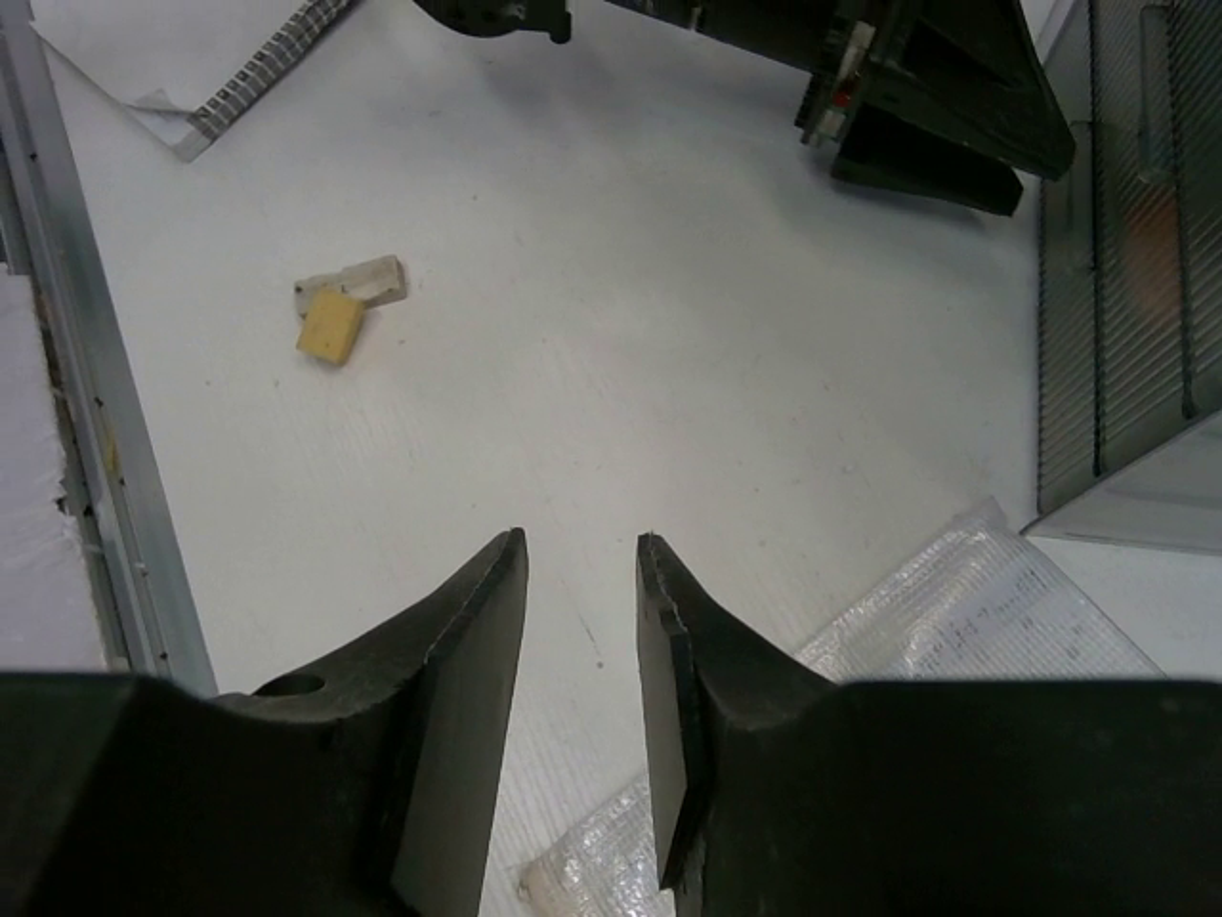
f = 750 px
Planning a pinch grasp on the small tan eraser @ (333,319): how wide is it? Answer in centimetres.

~2.6cm

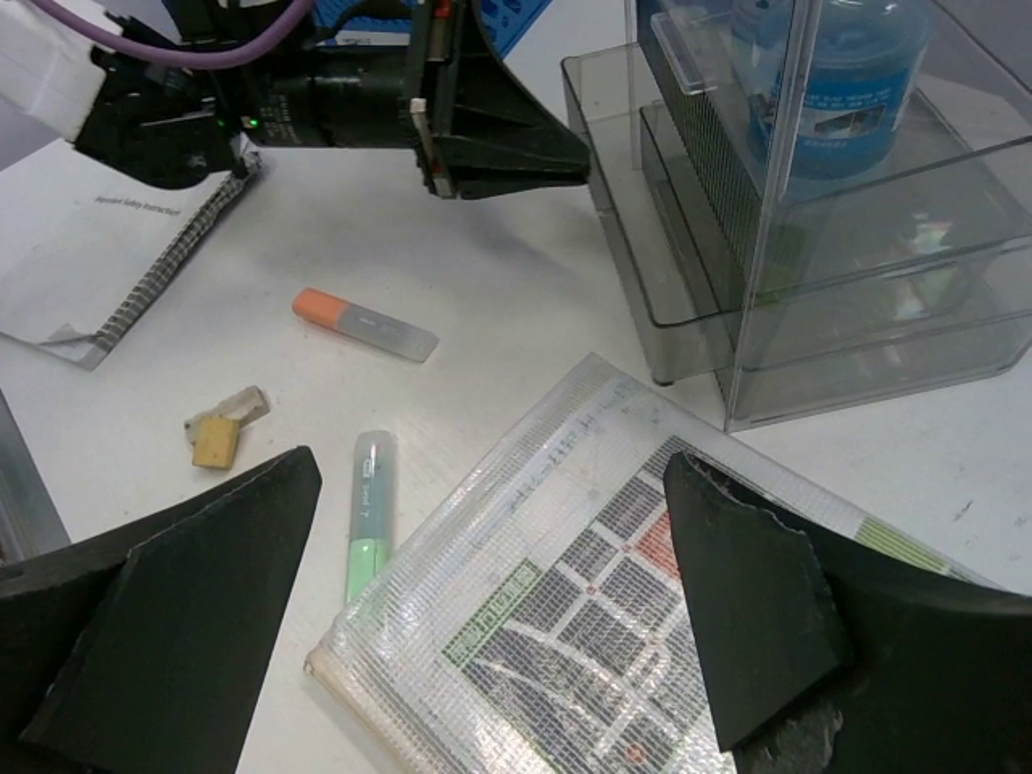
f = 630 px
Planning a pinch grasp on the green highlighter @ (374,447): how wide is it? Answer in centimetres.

~2.5cm

